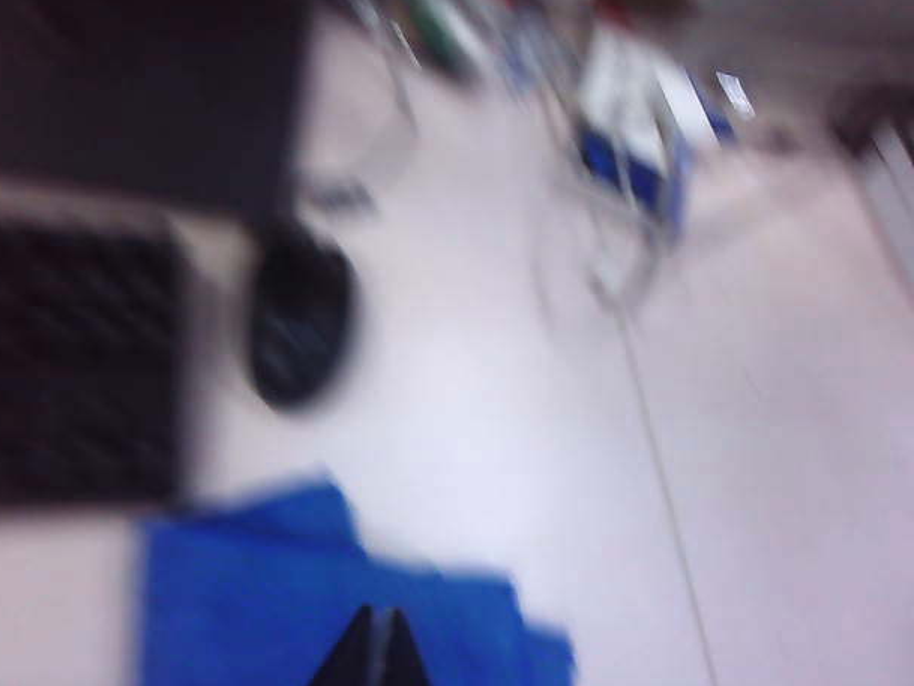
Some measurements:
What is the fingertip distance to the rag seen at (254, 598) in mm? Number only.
216
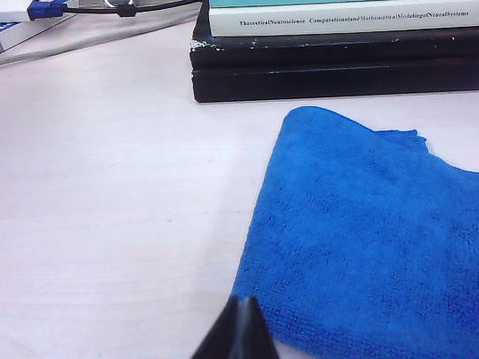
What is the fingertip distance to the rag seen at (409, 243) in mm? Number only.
148
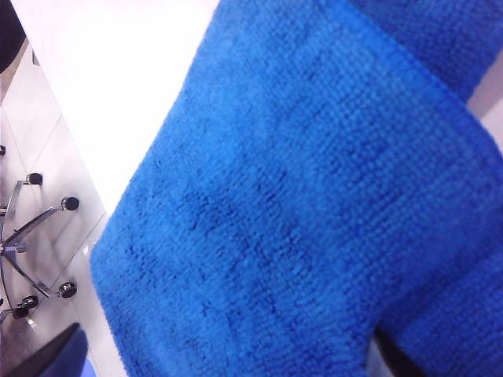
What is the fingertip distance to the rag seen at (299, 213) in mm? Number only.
38
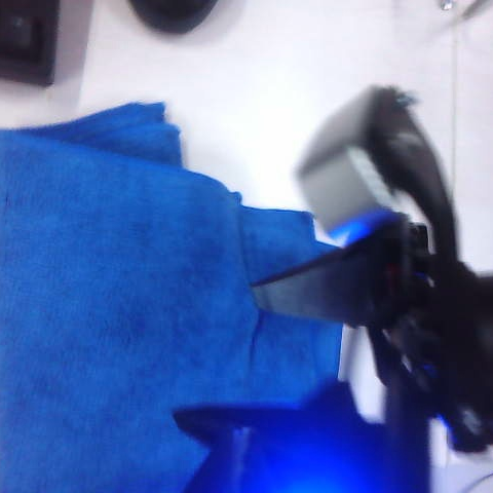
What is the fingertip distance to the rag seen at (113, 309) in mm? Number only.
144
